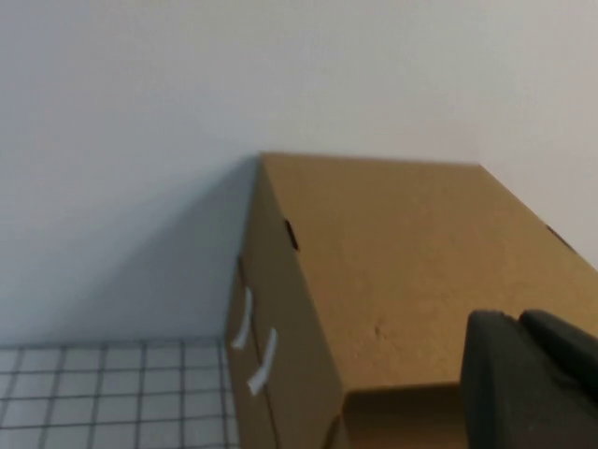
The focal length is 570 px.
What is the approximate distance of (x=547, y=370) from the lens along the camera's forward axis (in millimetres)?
91

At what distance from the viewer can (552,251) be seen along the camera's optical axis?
1.815 ft

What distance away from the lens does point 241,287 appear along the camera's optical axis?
0.682 metres

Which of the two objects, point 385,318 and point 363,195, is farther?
point 363,195

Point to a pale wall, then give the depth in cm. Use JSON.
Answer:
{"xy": [140, 140], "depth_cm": 58.6}

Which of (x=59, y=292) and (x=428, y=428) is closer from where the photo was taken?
(x=428, y=428)

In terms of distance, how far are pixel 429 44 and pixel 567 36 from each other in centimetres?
15.4

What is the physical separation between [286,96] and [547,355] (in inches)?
20.42

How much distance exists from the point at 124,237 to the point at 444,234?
0.351 metres

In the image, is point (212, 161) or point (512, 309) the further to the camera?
point (212, 161)

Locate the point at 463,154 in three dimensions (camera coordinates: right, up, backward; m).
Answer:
(0.189, 0.087, -0.663)

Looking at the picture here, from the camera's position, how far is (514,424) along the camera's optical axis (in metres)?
0.077

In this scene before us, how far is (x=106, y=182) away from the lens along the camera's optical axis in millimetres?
606

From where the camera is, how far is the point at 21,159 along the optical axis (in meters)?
0.576

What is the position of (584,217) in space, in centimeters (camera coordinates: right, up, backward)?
(36.9, 1.6, -74.7)

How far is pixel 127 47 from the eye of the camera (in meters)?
0.533

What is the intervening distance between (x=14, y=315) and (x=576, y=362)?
2.319 feet

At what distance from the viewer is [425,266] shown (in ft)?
1.628
